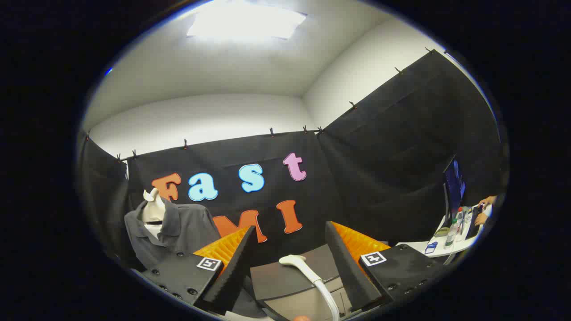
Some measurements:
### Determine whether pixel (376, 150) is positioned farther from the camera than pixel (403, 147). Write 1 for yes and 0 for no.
1

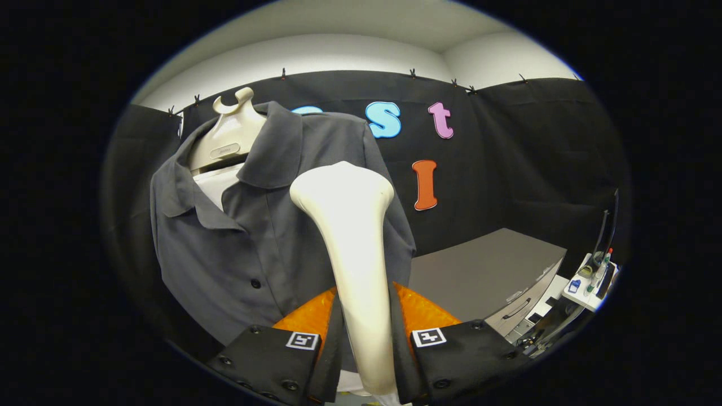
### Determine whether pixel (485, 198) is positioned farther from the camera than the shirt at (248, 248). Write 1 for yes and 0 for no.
1

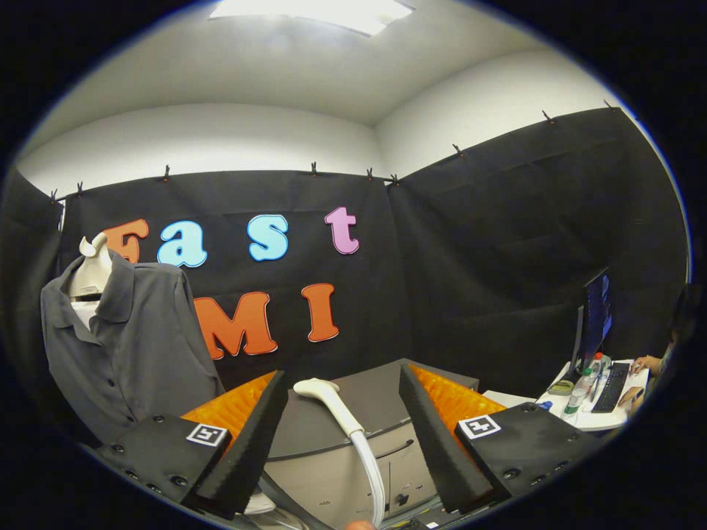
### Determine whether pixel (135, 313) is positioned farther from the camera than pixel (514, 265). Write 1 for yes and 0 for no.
0

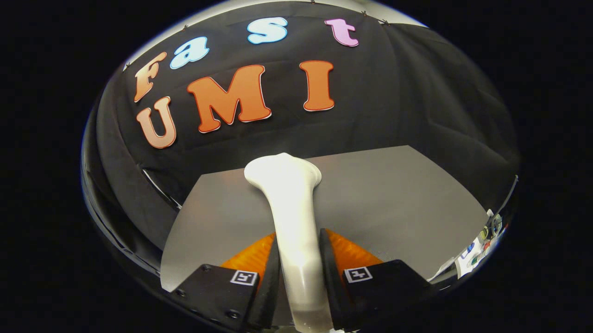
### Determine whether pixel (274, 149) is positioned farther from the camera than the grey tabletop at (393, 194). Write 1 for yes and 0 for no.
1

